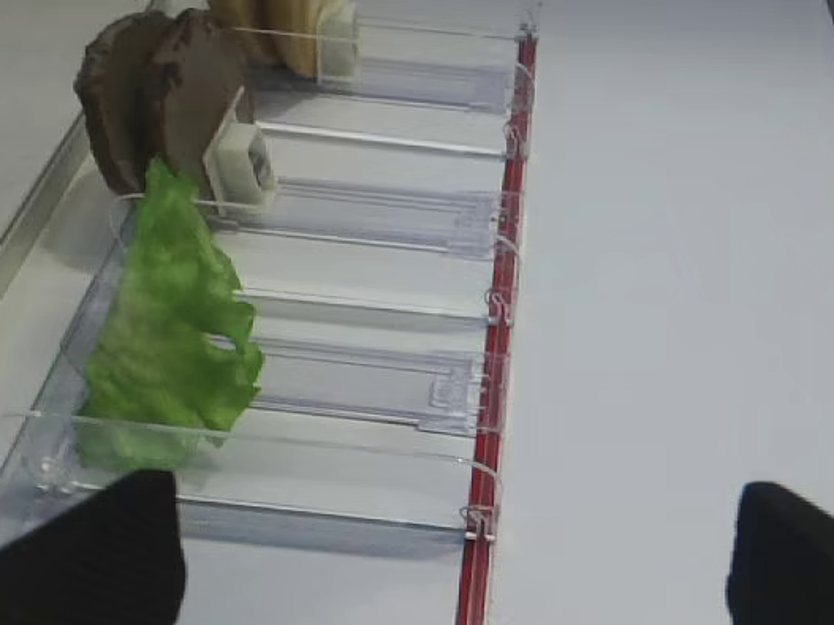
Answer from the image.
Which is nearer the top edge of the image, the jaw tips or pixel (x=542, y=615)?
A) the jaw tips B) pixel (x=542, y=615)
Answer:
A)
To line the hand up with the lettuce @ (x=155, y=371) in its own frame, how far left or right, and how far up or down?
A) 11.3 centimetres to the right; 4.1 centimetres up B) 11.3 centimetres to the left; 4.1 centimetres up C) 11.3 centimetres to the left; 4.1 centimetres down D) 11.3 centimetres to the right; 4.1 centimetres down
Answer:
C)
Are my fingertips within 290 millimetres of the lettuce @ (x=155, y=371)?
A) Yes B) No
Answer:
A)
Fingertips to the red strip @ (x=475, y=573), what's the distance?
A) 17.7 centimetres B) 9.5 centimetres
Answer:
A)
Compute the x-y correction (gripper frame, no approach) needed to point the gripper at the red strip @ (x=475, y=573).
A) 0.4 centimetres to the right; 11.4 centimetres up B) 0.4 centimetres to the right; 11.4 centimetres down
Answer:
B)
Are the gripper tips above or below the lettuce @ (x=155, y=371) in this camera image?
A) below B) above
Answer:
A)
